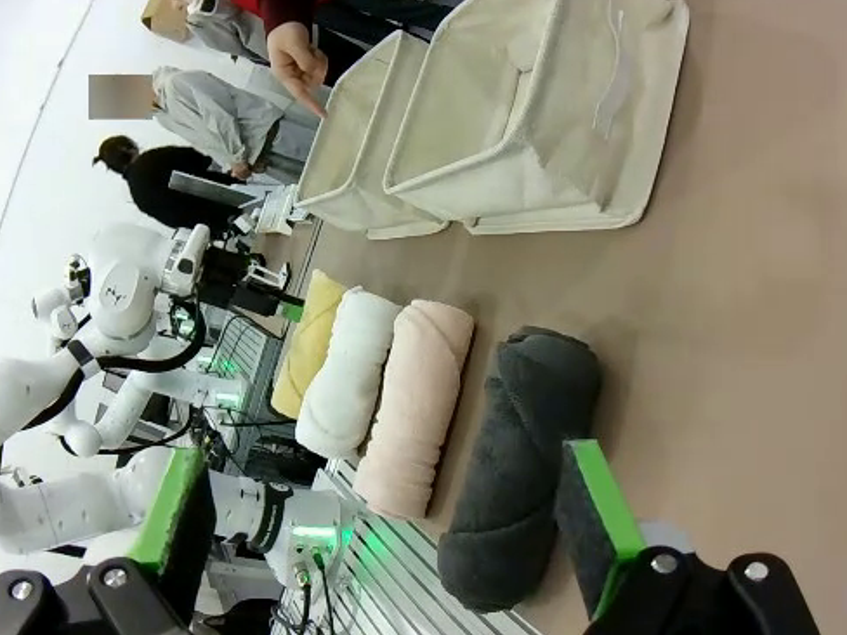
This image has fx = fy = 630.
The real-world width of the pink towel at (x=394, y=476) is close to 7.0 cm.
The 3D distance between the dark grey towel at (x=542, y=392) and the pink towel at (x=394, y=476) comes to 22.5 cm.
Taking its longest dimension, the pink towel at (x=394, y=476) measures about 21.0 cm.
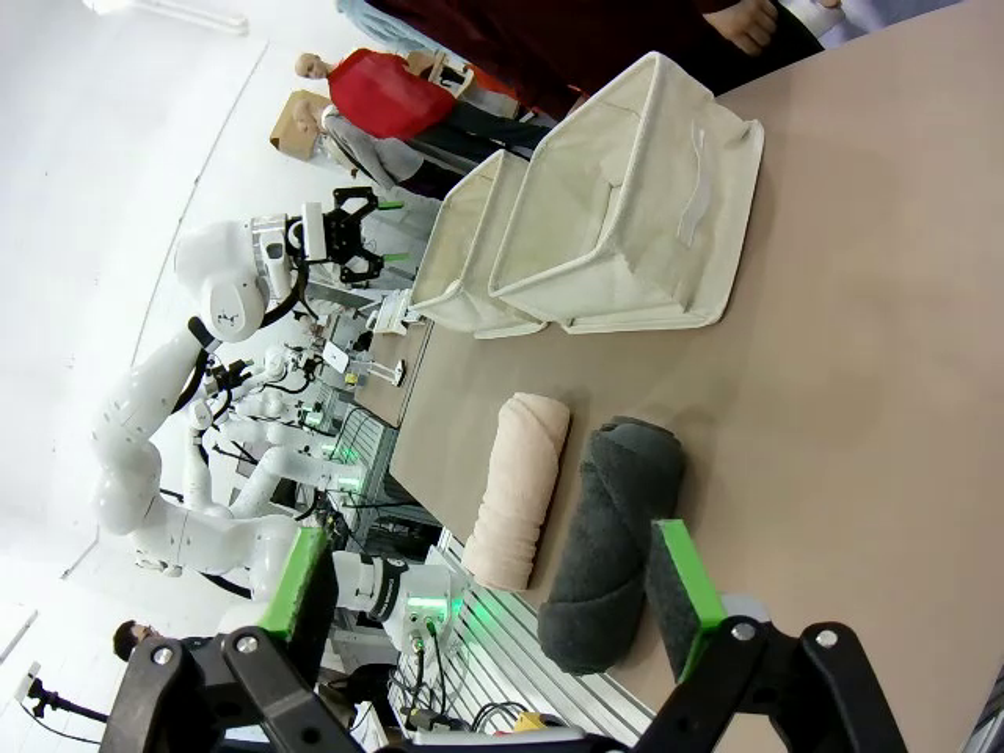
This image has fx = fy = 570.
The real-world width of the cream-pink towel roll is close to 7.1 cm.
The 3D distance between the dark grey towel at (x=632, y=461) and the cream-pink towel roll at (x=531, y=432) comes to 19.5 cm.
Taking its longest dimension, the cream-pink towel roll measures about 21.2 cm.
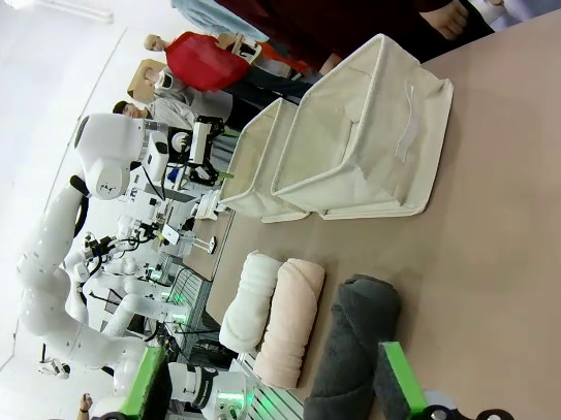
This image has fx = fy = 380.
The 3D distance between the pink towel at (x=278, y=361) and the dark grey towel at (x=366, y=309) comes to 22.6 cm.
